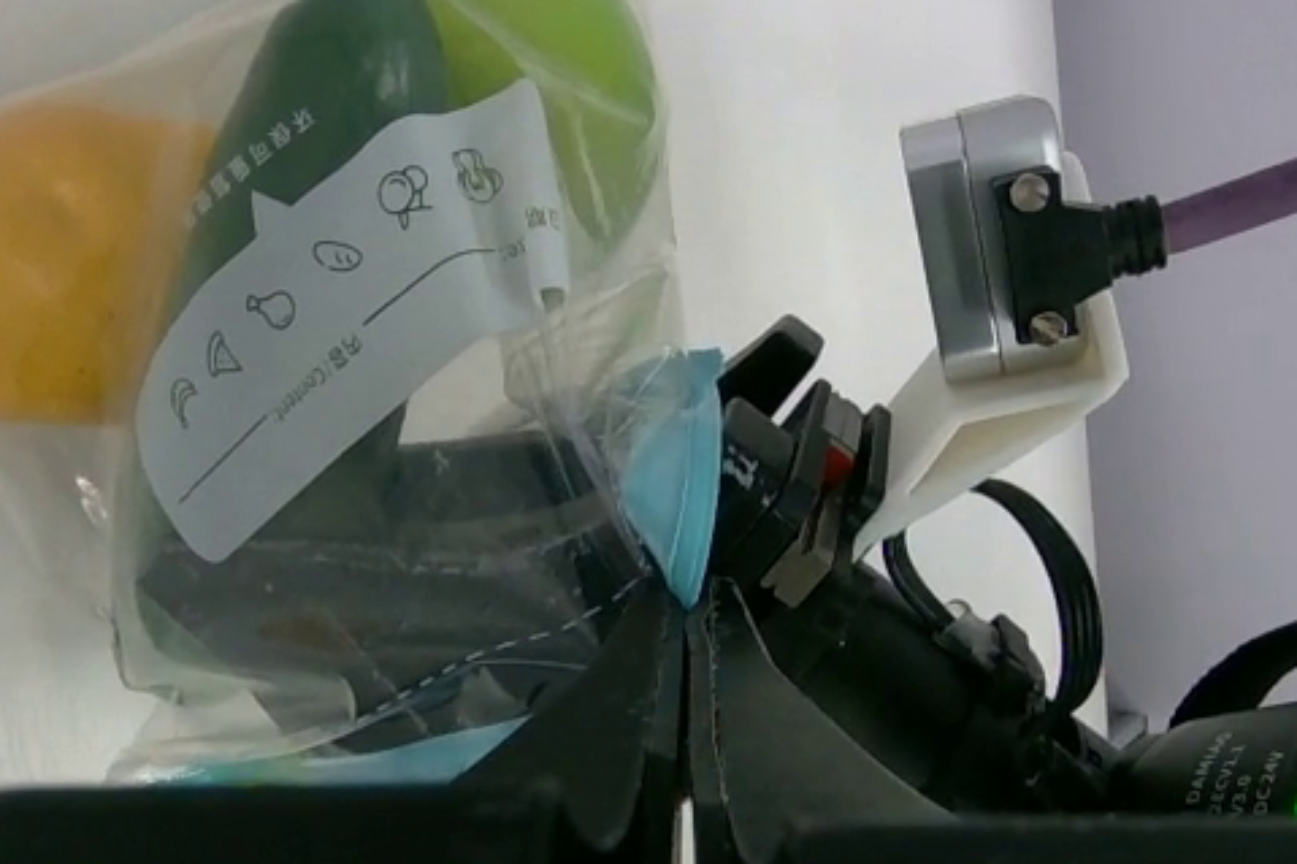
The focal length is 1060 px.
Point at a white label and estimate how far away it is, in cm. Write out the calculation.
Location: (429, 250)
Endpoints: (276, 202), (415, 388)
Size in pixels = √((415 - 276)² + (388 - 202)²) = 232 px
Real size ≈ 3.6 cm
Distance from the camera = focal length · real size / size in pixels = 1060 · 3.6 / 232 = 16.4 cm
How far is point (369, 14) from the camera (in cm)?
16.8
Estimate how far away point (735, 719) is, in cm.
9.3
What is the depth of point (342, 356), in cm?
16.5
